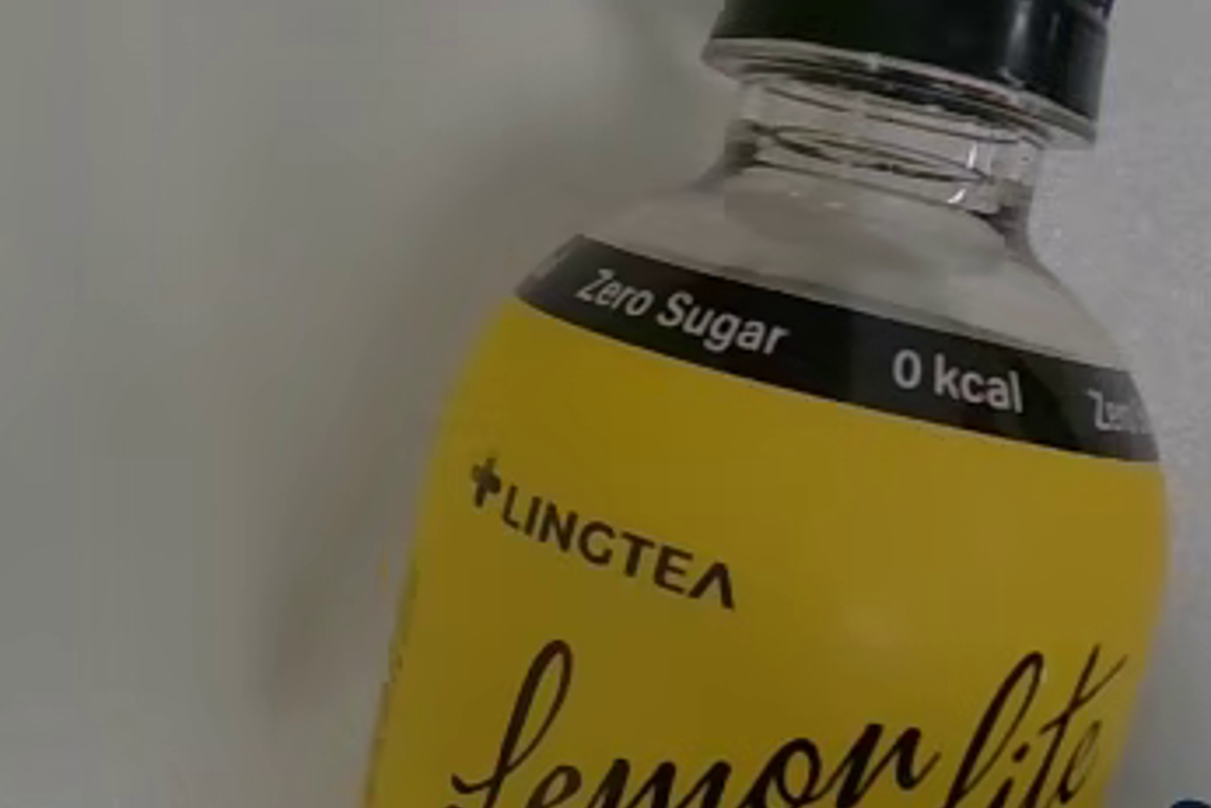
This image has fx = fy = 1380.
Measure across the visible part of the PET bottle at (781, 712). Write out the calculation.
True span ≈ 5.7 cm
Opposite edges: (394, 639), (1109, 775)
Span in the image = √((1109 - 394)² + (775 - 639)²) = 728 px
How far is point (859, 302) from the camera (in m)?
0.096
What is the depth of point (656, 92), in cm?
14.4
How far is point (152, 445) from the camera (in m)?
0.148
